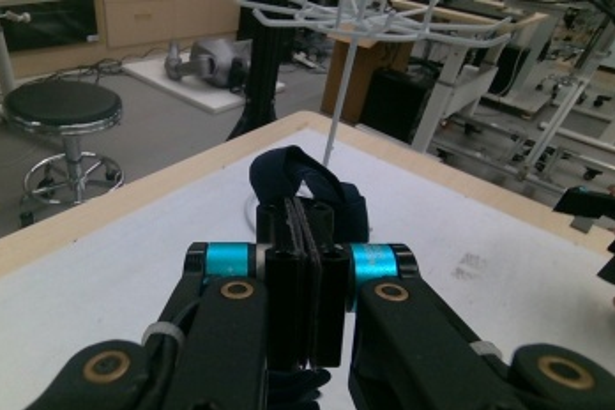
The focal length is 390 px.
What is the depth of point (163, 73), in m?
2.493
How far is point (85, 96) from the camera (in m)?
1.131
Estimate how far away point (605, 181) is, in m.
2.111
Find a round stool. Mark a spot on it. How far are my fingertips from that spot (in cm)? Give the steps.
Where the fingertips would meet: pixel (287, 237), depth ≈ 11.4 cm
Round stool: pixel (66, 110), depth ≈ 105.0 cm
Ahead = object depth - fingertip depth = 105.0 - 11.4 = 93.6 cm
Right of the fingertips ≈ -52.7 cm
Down from the fingertips ≈ -28.7 cm
Straight-line distance = sqrt(ahead^2 + right^2 + down^2) = sqrt(93.6^2 + (-52.7)^2 + (-28.7)^2) = 111.2 cm
